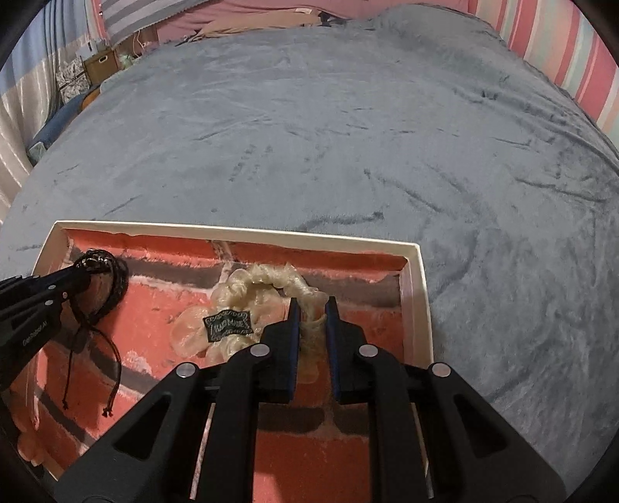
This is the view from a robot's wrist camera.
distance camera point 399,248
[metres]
0.130
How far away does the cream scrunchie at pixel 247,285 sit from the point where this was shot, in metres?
0.140
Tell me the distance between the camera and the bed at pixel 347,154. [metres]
0.216
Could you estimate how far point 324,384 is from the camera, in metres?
0.116
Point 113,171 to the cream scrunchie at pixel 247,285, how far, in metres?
0.259
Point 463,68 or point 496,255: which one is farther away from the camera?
point 463,68
